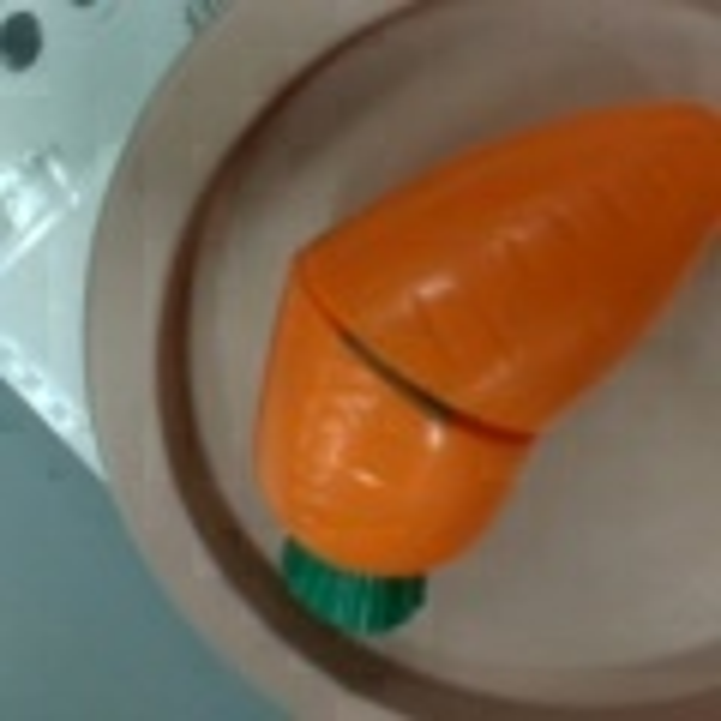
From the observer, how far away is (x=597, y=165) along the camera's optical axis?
0.313 ft

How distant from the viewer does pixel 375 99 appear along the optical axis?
0.119m

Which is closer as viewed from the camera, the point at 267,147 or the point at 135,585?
the point at 267,147

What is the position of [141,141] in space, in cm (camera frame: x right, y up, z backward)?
(-3.1, 3.1, -11.6)

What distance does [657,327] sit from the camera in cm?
12.8

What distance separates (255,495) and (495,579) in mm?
41

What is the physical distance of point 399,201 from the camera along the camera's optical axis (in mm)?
98

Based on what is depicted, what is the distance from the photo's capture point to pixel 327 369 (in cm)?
9.7

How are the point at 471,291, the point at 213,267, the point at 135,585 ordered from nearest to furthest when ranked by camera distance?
1. the point at 471,291
2. the point at 213,267
3. the point at 135,585

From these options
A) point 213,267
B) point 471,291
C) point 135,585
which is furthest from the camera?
point 135,585

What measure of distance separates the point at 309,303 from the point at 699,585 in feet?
0.264

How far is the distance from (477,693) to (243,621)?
0.134ft

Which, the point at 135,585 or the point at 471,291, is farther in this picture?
the point at 135,585

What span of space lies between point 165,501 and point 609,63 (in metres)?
0.086

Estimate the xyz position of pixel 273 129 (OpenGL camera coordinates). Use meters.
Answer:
(-0.015, 0.034, -0.121)

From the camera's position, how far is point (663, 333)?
0.128 meters

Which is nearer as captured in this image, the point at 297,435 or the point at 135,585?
the point at 297,435

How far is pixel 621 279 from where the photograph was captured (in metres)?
0.096

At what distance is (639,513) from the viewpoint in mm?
138

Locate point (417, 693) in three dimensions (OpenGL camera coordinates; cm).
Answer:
(0.5, -5.0, -14.9)

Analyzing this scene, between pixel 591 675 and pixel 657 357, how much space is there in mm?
54

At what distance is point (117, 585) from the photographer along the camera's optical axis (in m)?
0.204

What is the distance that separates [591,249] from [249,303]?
56 mm
